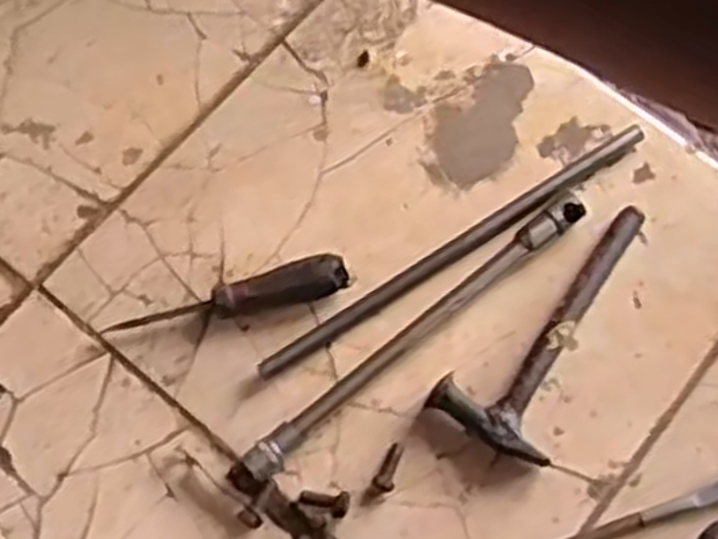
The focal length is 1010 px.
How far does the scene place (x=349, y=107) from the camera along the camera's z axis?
29.92 inches

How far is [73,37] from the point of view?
2.568ft

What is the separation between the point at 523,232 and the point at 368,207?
113 mm

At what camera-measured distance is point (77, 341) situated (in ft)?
2.31

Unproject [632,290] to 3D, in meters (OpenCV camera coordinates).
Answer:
(0.195, 0.015, 0.719)

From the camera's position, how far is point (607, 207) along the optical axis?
2.390 ft

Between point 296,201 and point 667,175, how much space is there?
10.83 inches

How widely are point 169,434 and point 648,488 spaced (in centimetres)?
31.9

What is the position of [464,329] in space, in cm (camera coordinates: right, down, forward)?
(7.3, 4.1, 69.8)

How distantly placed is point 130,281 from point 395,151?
0.21 m

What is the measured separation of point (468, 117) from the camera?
0.76 metres

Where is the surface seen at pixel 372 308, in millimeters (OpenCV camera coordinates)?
(10, 27, 713)

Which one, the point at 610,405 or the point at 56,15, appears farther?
the point at 56,15

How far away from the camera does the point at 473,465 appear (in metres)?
0.68

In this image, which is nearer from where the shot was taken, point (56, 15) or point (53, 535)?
point (53, 535)

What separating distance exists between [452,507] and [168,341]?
0.734ft

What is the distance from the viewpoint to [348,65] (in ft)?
2.54

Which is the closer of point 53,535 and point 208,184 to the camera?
point 53,535

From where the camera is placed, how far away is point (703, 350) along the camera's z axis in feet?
2.32

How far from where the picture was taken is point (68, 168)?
0.74 metres

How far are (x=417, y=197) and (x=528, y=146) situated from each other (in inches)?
3.67
